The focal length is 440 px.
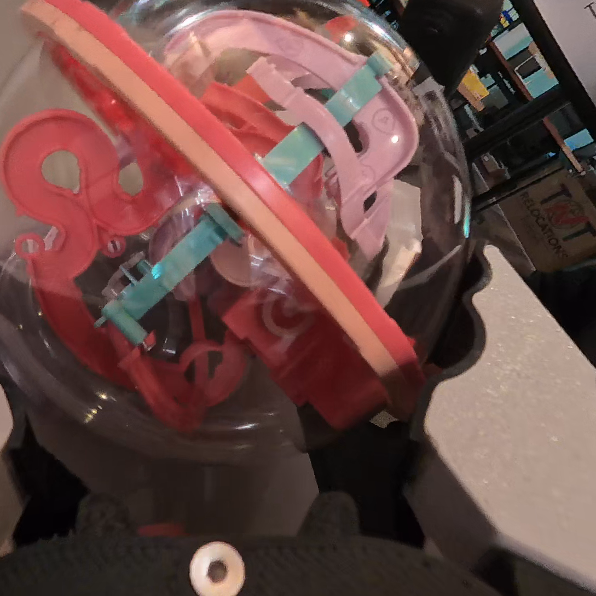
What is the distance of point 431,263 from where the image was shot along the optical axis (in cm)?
11.1

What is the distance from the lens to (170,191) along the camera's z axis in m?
0.086

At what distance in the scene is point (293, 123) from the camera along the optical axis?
0.305 ft

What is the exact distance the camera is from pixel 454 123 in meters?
0.120

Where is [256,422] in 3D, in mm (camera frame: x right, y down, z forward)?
(-11, 30, 109)

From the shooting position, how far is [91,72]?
7.5 cm

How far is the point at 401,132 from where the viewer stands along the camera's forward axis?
0.106m

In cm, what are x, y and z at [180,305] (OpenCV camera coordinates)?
(-2.6, 0.1, 9.1)

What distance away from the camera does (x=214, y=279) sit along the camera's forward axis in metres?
0.090

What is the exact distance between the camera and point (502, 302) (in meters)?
0.106

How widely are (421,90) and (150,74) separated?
70 millimetres

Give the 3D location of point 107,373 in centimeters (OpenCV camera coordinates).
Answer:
(-4.6, 1.8, 9.9)

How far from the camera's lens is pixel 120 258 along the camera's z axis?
0.295 ft
